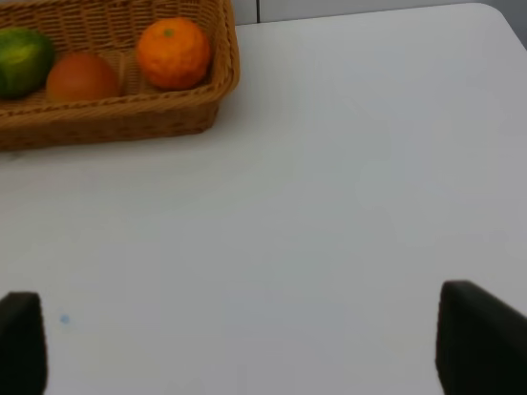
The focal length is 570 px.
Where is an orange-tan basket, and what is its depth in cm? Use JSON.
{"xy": [88, 123], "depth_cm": 53.1}
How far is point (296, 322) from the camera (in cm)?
41.9
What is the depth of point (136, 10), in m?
0.654
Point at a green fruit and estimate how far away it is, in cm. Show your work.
Position in the image: (10, 61)
Edge pixels: (10, 28), (10, 98)
Apparent span = 98 - 28 = 70 px
True span ≈ 7.1 cm
Depth = focal length * true span / apparent span = 570 * 7.1 / 70 = 57.8 cm
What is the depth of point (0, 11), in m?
0.630
